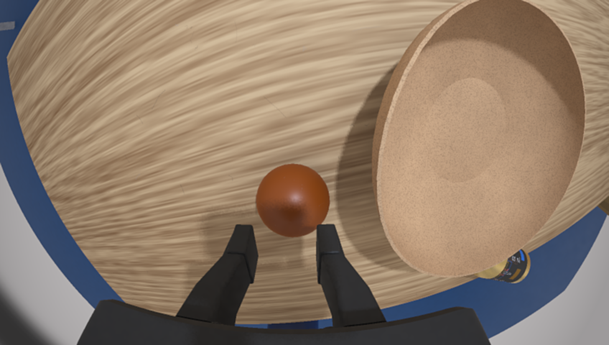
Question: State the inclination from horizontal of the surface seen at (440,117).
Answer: about 0°

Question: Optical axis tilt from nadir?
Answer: about 26°

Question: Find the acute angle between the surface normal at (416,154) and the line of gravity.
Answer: about 25°

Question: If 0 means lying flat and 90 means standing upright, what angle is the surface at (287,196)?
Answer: about 37°

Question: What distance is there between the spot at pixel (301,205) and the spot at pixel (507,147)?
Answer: about 22 cm

